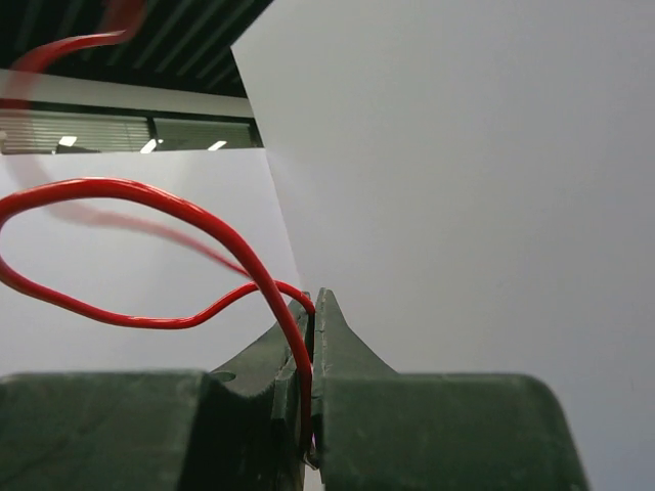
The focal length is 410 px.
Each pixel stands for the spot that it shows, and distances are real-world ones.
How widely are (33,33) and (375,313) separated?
2843 mm

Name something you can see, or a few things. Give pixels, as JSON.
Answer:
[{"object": "red wire", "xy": [154, 194]}]

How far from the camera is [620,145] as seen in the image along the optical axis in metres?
0.519

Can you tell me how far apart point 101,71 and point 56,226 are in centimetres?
284.6

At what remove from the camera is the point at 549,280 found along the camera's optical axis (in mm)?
617

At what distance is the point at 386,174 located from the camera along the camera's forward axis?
30.24 inches

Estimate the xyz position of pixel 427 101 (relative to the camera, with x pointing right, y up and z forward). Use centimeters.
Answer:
(16.6, 25.0, 68.5)

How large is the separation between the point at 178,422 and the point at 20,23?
126.19 inches

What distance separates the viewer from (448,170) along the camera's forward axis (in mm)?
685

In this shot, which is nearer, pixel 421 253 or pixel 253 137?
pixel 421 253

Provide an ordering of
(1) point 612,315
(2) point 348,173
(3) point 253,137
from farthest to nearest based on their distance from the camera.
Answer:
(3) point 253,137 → (2) point 348,173 → (1) point 612,315

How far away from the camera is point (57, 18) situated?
2.352 m

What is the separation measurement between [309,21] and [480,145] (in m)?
0.441

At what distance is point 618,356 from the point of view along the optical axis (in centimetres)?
57.3

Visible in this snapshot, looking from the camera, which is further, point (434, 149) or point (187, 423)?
point (434, 149)

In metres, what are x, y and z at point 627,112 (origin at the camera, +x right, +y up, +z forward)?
(0.378, 0.173, 0.506)

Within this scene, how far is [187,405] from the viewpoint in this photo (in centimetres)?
3.2

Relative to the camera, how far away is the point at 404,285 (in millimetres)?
793
